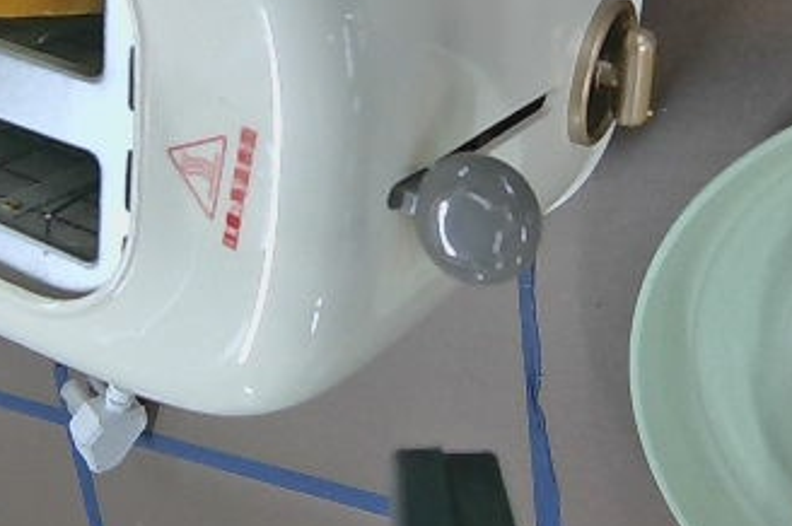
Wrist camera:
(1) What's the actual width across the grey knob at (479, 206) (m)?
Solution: Close to 0.023m.
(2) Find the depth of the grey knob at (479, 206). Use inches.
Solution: Roughly 7.7in from the viewpoint.
